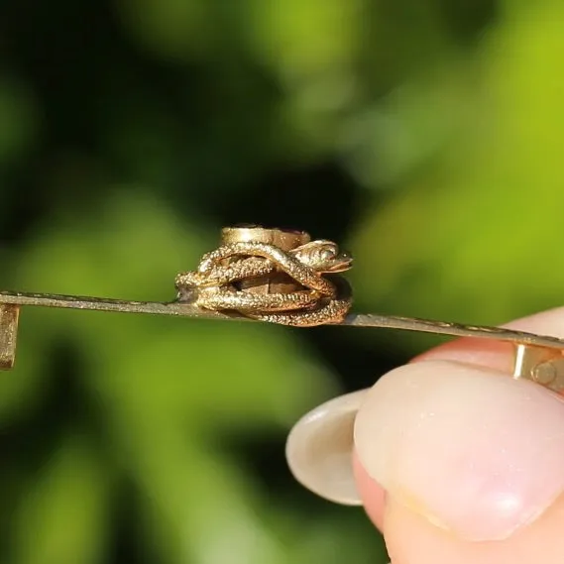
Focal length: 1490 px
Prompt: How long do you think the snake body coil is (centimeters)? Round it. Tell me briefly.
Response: I'd put the snake body coil at 1 centimeter.

